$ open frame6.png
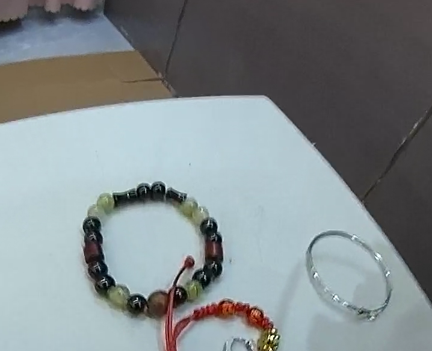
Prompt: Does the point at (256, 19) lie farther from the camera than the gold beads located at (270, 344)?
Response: Yep

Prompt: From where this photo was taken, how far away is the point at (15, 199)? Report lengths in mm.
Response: 153 mm

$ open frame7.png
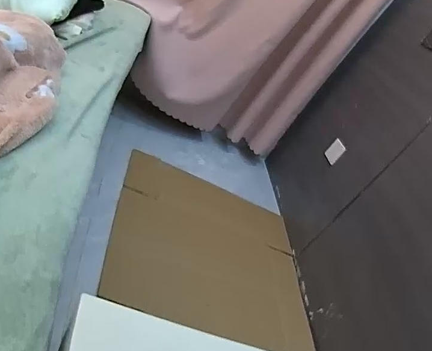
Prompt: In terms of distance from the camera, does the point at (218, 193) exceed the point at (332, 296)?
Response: Yep

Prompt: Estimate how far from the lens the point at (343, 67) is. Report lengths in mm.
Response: 1625 mm

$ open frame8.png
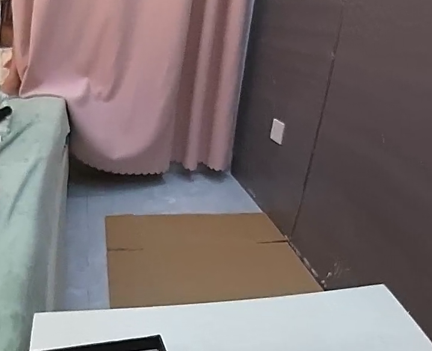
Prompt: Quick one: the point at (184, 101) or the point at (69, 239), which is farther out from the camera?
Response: The point at (184, 101)

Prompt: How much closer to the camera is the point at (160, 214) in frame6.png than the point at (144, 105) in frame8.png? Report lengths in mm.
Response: 1395 mm

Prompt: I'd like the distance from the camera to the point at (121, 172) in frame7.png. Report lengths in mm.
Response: 1212 mm

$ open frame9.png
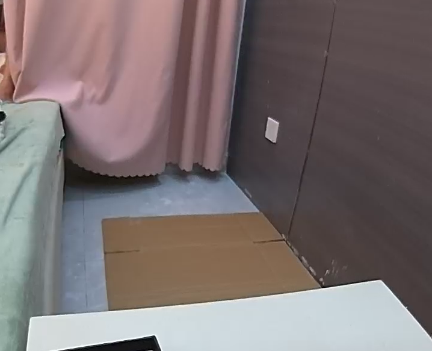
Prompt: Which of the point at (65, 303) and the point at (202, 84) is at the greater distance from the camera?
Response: The point at (202, 84)

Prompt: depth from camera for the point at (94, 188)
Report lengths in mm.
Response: 1667 mm

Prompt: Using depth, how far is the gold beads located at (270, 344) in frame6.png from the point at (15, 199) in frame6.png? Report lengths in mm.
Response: 129 mm

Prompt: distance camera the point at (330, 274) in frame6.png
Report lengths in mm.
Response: 174 mm

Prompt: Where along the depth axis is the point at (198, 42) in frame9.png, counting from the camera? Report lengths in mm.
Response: 1580 mm

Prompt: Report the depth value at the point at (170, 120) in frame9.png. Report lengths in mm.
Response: 1688 mm

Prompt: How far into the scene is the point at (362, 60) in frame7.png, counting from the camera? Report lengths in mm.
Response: 1524 mm

